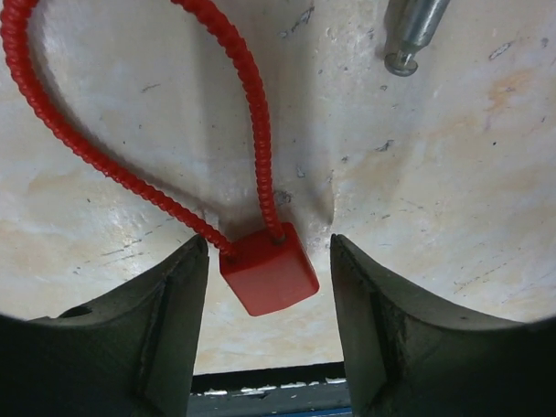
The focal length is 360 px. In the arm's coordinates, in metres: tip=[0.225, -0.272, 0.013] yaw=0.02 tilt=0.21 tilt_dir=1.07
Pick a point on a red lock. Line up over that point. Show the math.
Red lock: pixel (270, 275)
Where the gripper would land: (270, 244)
Gap right in the picture: about -0.001 m
Gap up in the picture: about -0.003 m
Picture right, in the arm's axes = (cos(yaw), sin(yaw)) = (cos(0.02), sin(0.02)) = (1.000, 0.020)
Picture up, in the arm's axes = (-sin(yaw), cos(yaw)) = (-0.020, 1.000)
Move = gap right * picture right + gap up * picture up = -0.001 * (1.000, 0.020) + (-0.003) * (-0.020, 1.000) = (-0.001, -0.003) m
New position = tip + move = (0.225, -0.272) + (-0.001, -0.003) = (0.224, -0.275) m
Length of the move = sqrt((-0.001)^2 + (-0.003)^2) = 0.003 m
Lined up before moving (within 0.02 m)? 0.003 < 0.02, so yes
